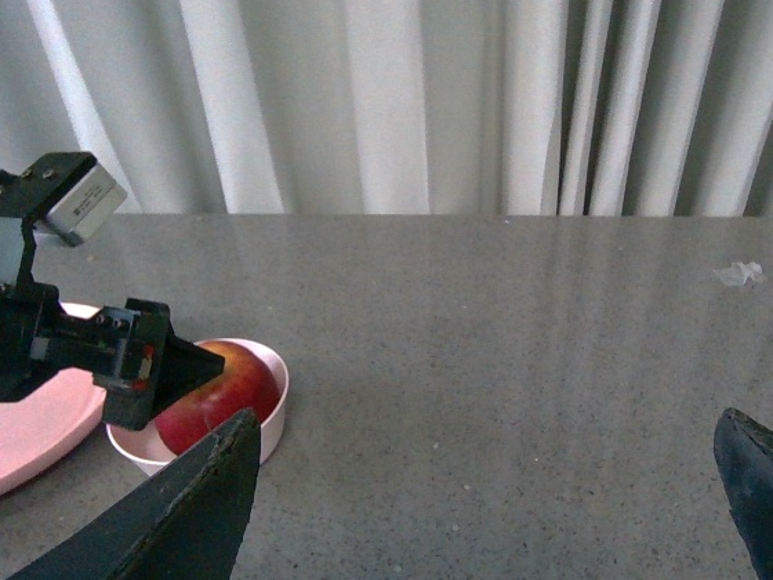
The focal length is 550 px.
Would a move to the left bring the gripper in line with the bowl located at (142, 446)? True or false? true
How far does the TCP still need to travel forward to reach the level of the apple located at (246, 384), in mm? roughly 208 mm
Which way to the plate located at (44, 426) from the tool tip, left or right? left
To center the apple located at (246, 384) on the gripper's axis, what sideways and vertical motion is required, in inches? 5.4 in to the left and 6.3 in down
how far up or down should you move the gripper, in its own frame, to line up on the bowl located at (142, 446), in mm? 202 mm down
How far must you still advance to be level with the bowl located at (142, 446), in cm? roughly 19.4 cm
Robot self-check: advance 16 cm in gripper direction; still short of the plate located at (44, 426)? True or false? true
